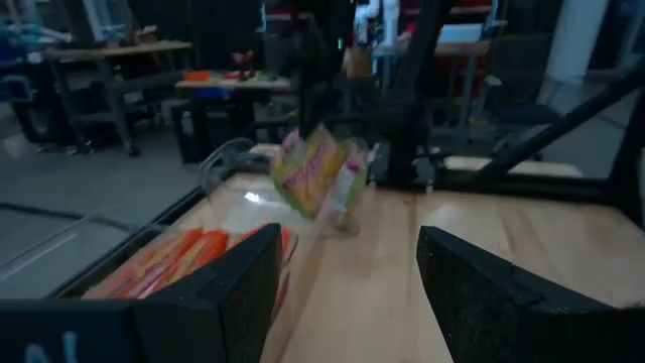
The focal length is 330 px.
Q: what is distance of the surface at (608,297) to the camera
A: Approximately 0.377 metres.
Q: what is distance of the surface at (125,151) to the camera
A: Approximately 3.497 metres.
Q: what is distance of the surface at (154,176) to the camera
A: Approximately 2.879 metres.
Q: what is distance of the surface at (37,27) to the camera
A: Approximately 3.191 metres.
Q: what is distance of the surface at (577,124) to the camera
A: Approximately 0.528 metres.
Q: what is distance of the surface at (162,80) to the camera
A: Approximately 3.491 metres.
